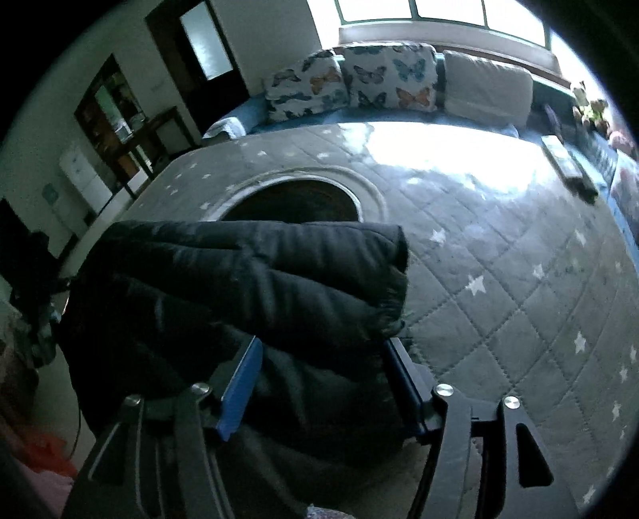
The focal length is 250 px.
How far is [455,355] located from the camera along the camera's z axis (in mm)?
188

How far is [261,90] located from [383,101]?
1.224m

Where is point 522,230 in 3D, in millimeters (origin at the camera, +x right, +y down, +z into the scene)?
(255, -56, 231)

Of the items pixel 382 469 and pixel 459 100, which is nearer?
pixel 382 469

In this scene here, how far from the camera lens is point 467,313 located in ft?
0.675

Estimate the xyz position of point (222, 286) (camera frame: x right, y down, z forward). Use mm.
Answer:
(-72, 9, 169)

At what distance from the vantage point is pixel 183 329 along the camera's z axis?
0.528 feet

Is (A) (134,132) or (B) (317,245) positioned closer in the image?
(B) (317,245)

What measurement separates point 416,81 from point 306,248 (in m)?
1.757

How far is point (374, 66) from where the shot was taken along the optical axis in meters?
1.219

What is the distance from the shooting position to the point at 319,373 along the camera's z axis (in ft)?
0.488

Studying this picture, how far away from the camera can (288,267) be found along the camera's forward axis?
17.1cm

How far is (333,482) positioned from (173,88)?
10.674 ft

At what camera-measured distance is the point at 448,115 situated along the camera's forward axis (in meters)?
1.183

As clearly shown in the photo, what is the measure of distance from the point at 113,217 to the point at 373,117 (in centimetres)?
345.1

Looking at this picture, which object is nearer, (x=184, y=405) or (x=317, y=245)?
(x=184, y=405)

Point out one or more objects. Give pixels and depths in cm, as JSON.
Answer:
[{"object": "quilt", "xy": [239, 286], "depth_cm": 16.6}]

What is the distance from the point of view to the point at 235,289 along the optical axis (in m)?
0.166
